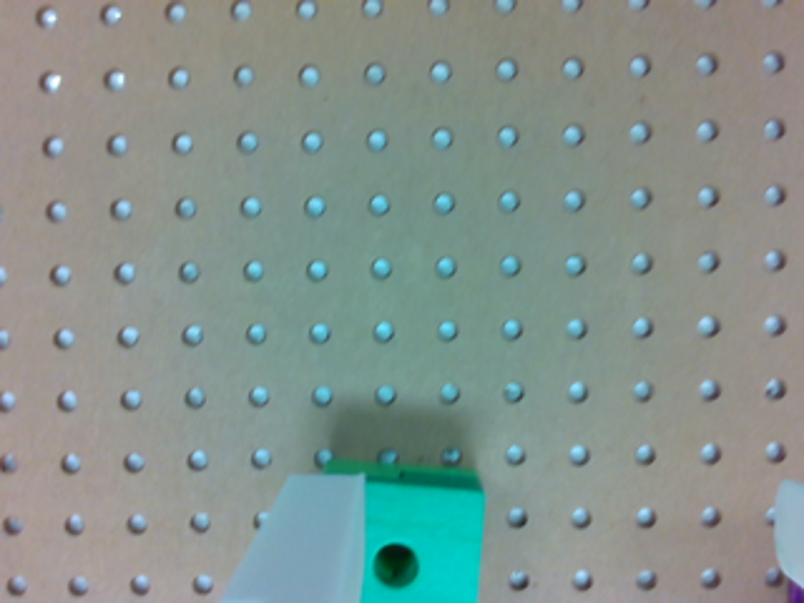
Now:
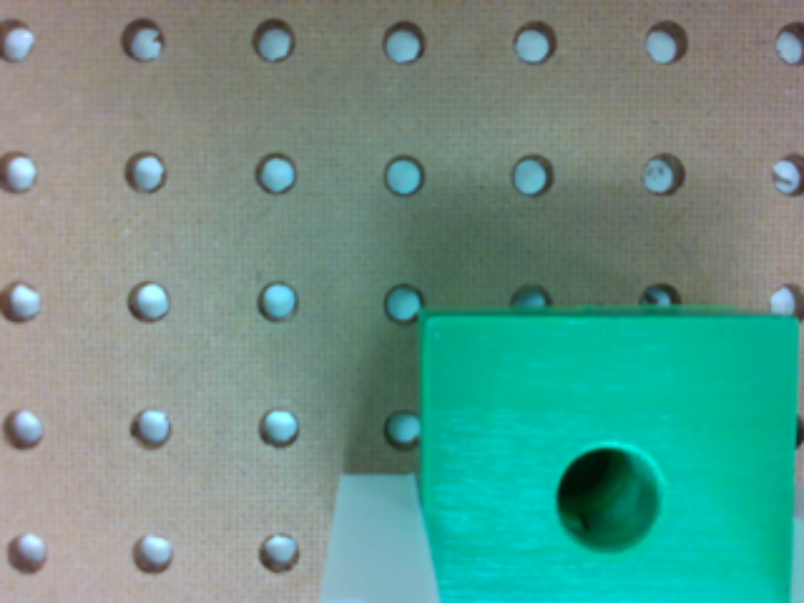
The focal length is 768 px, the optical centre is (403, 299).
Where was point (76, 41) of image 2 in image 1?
[162, 336]
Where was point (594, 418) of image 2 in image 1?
[391, 528]
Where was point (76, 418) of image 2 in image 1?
[164, 518]
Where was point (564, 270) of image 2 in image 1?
[402, 440]
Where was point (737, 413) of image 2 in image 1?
[451, 525]
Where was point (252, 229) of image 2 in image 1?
[248, 424]
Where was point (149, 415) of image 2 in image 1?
[199, 516]
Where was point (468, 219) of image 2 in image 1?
[354, 417]
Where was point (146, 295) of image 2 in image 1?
[197, 456]
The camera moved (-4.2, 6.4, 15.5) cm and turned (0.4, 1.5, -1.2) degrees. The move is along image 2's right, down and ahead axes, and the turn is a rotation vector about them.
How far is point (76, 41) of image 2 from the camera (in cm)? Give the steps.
In image 1: (162, 336)
Lens distortion: small
Without the rotation = (162, 336) rotated by (-0.4, -1.5, 1.2) degrees = (139, 336)
Parallax in y = 336 − 41 = 295 px
Pixels from centre = 336 − 299 = 37 px
Depth = (focal length × move down − pixels from centre × move ahead) ÷ parallax = (768 × 6.4 − 37 × 15.5) ÷ 295 = (4915.2 − 573.5) ÷ 295 = 4341.7 ÷ 295 = 14.7 cm
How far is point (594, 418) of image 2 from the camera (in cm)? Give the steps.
In image 1: (391, 528)
Lens distortion: small
Without the rotation = (391, 528) rotated by (-0.4, -1.5, 1.2) degrees = (366, 534)
Parallax in x = 366 − 594 = -228 px
Pixels from centre = 366 − 403 = -37 px
Depth = (focal length × move right − pixels from centre × move ahead) ÷ parallax = (768 × (-4.2) − (-37) × 15.5) ÷ (-228) = (-3225.6 − (-573.5)) ÷ (-228) = -2652.1 ÷ (-228) = 11.6 cm
